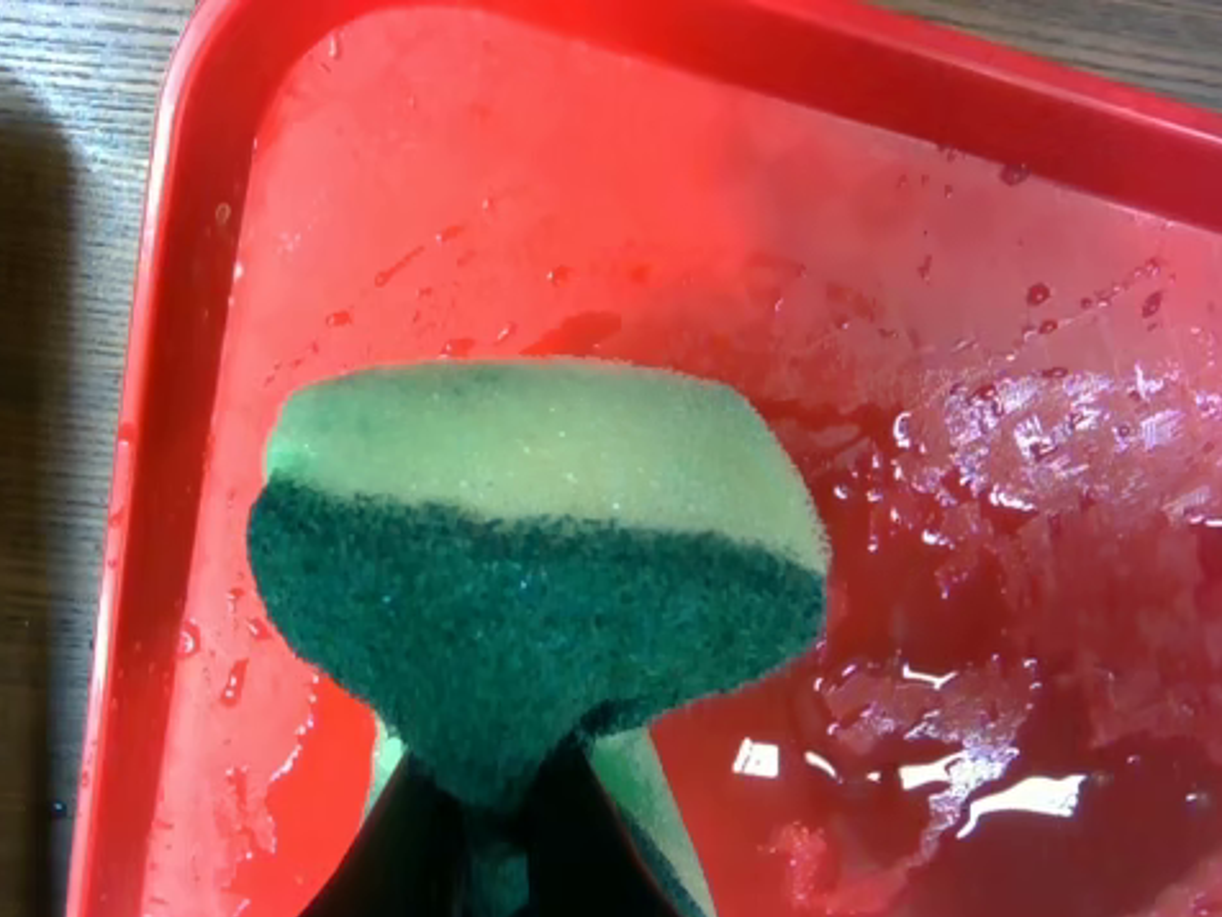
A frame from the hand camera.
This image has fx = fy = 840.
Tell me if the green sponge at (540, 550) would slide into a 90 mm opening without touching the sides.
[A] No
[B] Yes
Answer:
[B] Yes
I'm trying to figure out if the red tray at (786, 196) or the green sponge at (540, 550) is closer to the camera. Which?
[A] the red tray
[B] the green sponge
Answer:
[B] the green sponge
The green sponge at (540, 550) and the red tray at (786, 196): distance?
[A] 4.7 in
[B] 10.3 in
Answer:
[A] 4.7 in
